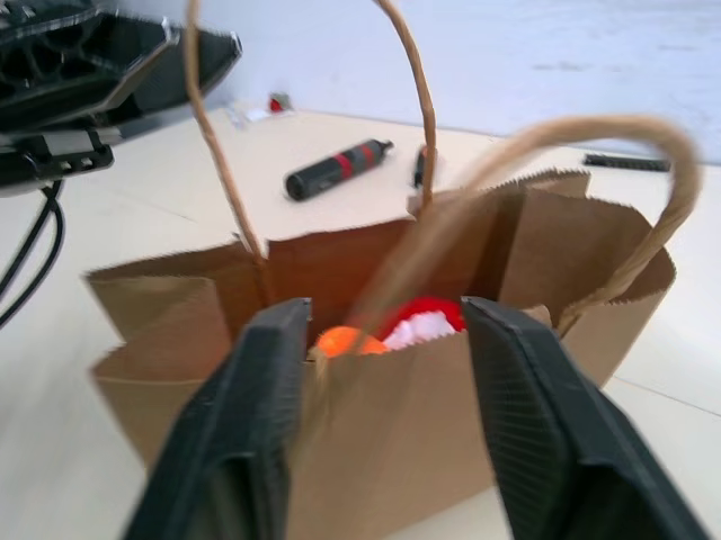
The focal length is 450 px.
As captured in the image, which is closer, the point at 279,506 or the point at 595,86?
the point at 279,506

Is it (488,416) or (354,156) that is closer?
(488,416)

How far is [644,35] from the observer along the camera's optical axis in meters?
0.522

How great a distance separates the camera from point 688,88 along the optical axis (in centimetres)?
51.7

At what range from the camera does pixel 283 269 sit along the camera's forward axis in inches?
7.93

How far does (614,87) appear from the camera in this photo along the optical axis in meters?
0.557

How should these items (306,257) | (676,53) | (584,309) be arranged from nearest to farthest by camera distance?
(584,309) < (306,257) < (676,53)

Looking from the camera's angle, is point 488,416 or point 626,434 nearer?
point 626,434

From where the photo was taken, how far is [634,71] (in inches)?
21.23

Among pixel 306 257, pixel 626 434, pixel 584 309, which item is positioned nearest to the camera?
pixel 626 434

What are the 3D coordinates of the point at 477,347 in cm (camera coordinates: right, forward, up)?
(2.4, 8.9, -1.5)

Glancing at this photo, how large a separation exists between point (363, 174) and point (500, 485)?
54.3 centimetres

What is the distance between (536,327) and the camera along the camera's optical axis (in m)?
0.075

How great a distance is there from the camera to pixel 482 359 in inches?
3.35

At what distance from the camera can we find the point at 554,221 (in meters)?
0.222

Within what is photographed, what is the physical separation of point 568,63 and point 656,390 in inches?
18.48

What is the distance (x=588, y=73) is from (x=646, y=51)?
6.3cm

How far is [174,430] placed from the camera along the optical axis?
0.205 ft

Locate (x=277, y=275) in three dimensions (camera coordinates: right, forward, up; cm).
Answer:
(-3.5, 20.2, -0.2)

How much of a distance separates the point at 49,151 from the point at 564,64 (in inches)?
24.37

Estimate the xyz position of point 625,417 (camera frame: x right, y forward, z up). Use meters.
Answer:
(0.038, 0.062, -0.021)

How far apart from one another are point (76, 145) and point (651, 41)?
2.042 ft

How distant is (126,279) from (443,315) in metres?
0.154
